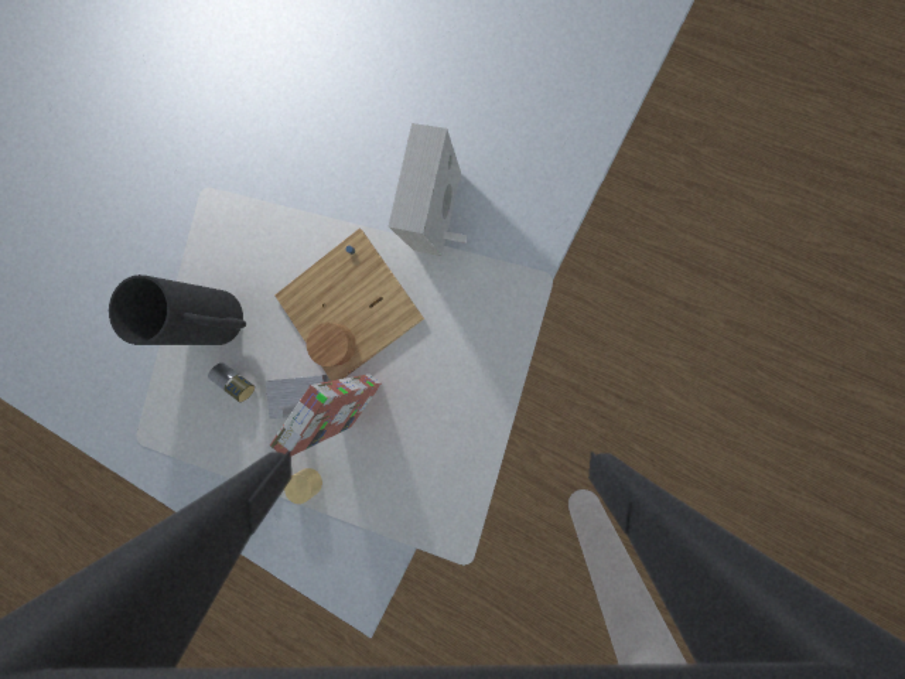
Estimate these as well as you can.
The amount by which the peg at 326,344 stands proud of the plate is 24mm.
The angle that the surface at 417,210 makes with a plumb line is 90°.
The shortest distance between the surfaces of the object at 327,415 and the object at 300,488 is 71mm.
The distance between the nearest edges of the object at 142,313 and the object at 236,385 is 24mm.
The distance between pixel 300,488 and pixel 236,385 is 146mm.
